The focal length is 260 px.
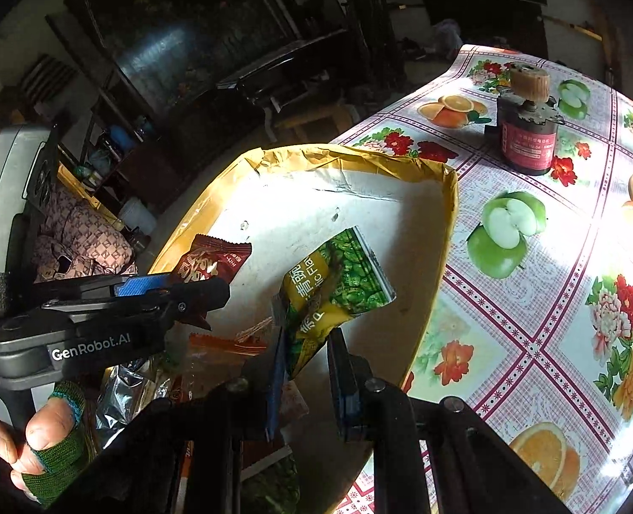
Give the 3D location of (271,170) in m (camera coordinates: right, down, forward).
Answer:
(-0.040, -0.078, 0.224)

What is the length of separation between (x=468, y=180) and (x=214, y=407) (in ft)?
0.719

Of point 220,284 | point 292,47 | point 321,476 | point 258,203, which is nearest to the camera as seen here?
point 321,476

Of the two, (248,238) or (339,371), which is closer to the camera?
(339,371)

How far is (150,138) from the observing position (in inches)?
78.60

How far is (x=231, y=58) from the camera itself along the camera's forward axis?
6.817 feet

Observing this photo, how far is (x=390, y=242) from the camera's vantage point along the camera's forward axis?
170 mm

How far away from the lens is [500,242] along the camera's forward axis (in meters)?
0.141

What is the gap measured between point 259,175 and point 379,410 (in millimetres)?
221

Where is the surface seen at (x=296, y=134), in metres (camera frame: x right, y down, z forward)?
(-0.108, -0.697, 1.374)

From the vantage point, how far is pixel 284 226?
214 millimetres

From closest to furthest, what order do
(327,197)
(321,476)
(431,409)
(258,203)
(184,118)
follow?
(431,409), (321,476), (327,197), (258,203), (184,118)

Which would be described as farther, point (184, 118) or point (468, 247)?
point (184, 118)

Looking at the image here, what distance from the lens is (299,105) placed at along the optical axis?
1.282 metres

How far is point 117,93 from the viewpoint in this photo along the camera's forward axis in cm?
159.4

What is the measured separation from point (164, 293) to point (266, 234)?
11.9 centimetres

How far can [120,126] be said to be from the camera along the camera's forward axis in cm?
177.1

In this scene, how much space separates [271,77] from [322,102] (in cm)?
33.8

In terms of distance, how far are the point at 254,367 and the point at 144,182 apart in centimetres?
277.4

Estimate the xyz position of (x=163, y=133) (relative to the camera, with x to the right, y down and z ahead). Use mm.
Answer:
(-1482, -1235, 2045)

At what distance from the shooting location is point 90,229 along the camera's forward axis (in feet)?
1.079

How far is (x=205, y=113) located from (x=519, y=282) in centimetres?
282.0

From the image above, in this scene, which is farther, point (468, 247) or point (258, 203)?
point (258, 203)
